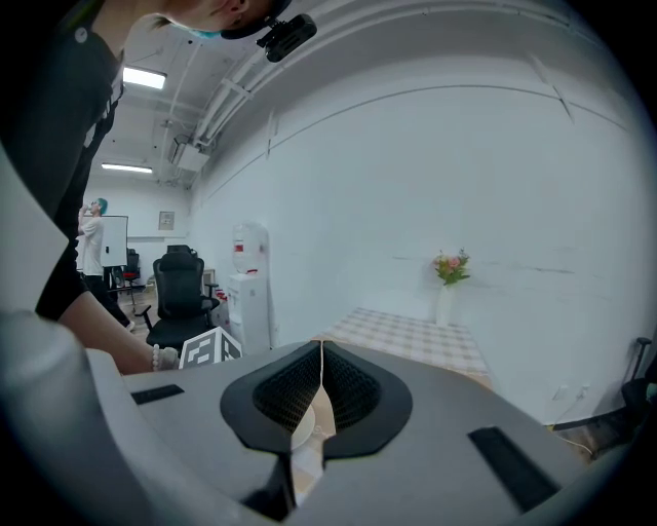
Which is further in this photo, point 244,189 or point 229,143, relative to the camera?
point 229,143

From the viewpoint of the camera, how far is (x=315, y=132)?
101.5 centimetres

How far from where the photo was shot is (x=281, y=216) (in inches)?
49.46

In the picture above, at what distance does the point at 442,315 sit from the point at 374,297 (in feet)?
1.219

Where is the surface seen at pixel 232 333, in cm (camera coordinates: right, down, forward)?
(-96.2, 70.8, 135.9)

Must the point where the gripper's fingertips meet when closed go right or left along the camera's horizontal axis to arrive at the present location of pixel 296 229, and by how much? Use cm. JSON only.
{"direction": "left", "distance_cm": 23.3}

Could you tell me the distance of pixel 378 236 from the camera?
32.50 inches

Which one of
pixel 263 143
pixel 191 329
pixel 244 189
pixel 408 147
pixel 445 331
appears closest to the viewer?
pixel 445 331

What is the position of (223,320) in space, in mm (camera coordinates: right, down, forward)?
(-1273, 689, 1635)

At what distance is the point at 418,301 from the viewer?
0.714 metres

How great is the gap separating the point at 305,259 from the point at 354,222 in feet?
1.493

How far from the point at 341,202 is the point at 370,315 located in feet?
2.282

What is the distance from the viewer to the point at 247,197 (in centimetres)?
157.4

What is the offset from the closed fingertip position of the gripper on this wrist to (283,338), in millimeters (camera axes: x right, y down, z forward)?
(-397, 644, 1233)

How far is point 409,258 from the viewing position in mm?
738

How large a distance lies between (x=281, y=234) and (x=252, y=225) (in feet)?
1.067

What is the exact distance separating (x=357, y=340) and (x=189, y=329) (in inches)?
56.49

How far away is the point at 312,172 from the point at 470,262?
1136mm

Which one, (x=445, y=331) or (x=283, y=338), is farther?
(x=283, y=338)

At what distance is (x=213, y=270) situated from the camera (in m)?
2.265

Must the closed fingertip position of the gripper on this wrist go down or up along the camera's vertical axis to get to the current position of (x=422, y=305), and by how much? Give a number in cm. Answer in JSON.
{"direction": "down", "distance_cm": 15.9}

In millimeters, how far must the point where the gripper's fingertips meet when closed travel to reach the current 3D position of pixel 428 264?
769

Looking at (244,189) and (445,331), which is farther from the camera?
(244,189)

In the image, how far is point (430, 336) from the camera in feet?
1.750

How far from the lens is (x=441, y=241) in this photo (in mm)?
639

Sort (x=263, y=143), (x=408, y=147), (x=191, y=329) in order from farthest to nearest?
(x=263, y=143) > (x=191, y=329) > (x=408, y=147)

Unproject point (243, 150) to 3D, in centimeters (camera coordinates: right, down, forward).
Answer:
(-111.7, -152.3, 165.7)
